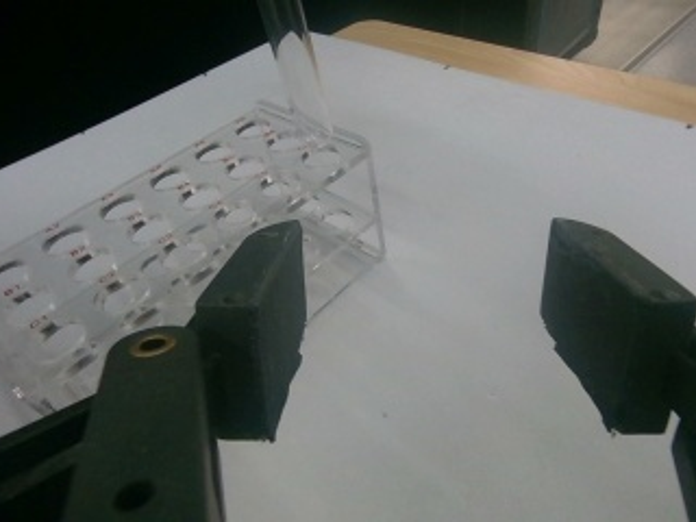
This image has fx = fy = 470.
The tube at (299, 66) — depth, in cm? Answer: 18.0
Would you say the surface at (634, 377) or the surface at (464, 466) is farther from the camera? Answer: surface at (464, 466)
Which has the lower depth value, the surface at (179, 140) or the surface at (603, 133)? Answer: surface at (603, 133)
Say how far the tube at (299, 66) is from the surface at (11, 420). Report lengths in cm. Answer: 20.0
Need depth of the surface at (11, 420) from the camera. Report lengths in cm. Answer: 22.4
